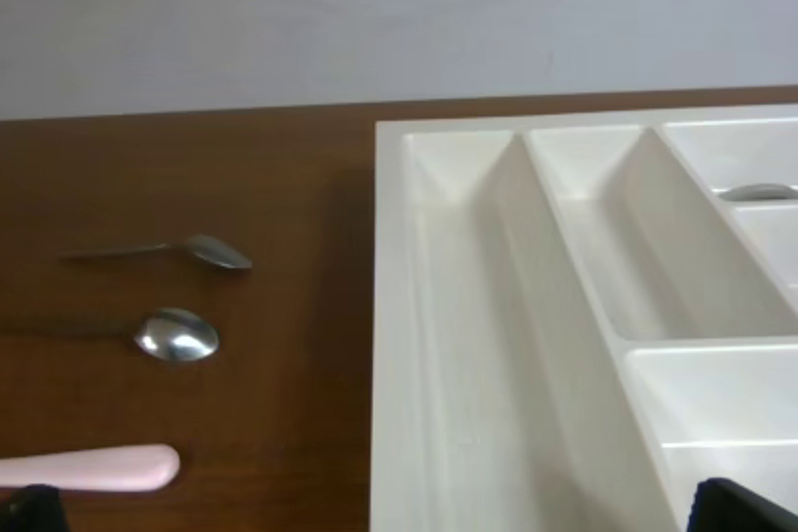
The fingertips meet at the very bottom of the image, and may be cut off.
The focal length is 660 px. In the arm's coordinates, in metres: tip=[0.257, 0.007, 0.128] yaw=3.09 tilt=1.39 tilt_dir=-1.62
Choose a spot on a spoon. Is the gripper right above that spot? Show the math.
Spoon: at (176, 337)
Spot straight below the gripper: below the picture
Offset right in the picture ≈ -0.108 m
Offset up in the picture ≈ 0.191 m
Picture right, in the arm's axes = (cos(yaw), sin(yaw)) = (cos(3.09), sin(3.09)) = (-0.999, 0.052)
Picture up, in the arm's axes = (-sin(yaw), cos(yaw)) = (-0.052, -0.999)
Move = offset right · picture right + offset up · picture up = -0.108 · (-0.999, 0.052) + 0.191 · (-0.052, -0.999) = (0.098, -0.196) m
New position = tip + move = (0.257, 0.007) + (0.098, -0.196) = (0.355, -0.189) m
Distance to move = √(0.098² + (-0.196)²) = 0.219 m
Lined up (within 0.02 m)? 0.219 ≥ 0.02, so no
